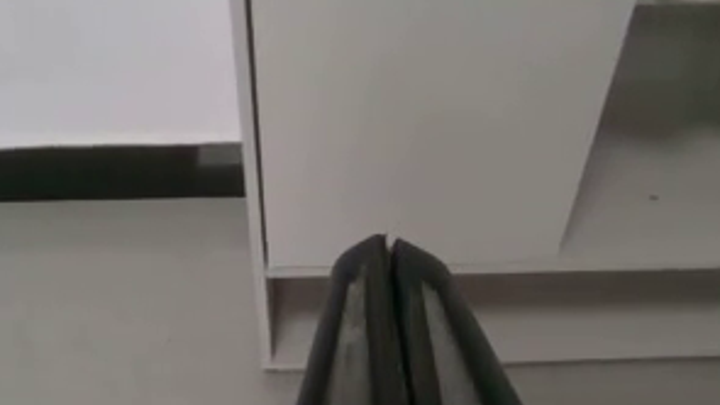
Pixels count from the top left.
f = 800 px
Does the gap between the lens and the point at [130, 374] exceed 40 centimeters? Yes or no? yes
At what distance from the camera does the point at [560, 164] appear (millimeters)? 707 millimeters
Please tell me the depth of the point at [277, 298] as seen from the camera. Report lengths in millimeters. 850 millimeters
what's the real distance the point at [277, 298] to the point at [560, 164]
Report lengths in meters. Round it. 0.33 meters
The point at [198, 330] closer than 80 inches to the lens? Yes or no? yes
